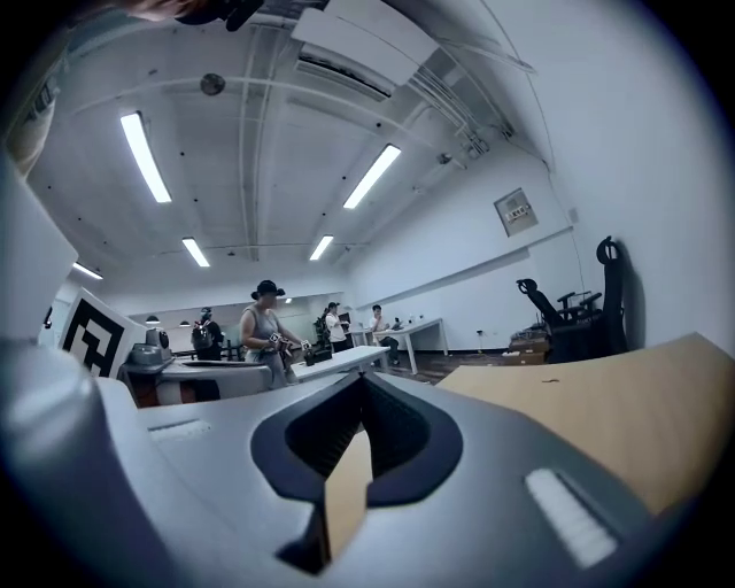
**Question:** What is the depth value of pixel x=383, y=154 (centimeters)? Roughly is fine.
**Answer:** Approx. 168 centimeters.

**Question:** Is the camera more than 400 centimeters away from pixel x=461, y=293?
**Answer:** No.

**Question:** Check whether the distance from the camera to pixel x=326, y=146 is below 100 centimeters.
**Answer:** No.

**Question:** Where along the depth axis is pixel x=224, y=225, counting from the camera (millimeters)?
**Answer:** Approx. 2922 millimeters.

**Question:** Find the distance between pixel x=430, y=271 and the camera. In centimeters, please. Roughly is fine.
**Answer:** Approx. 311 centimeters.

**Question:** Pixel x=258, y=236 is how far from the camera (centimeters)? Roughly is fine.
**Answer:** Approx. 347 centimeters.

